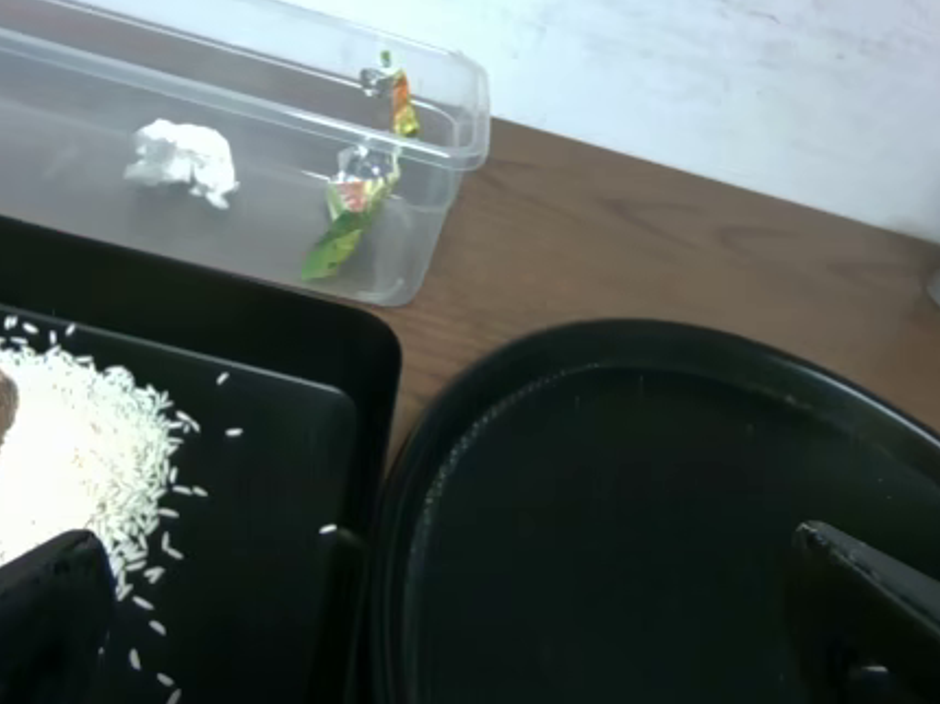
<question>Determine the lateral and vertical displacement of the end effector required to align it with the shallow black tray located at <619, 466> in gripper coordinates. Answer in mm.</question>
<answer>80mm to the right; 136mm down.</answer>
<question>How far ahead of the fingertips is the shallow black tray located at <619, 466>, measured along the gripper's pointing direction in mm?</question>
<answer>194mm.</answer>
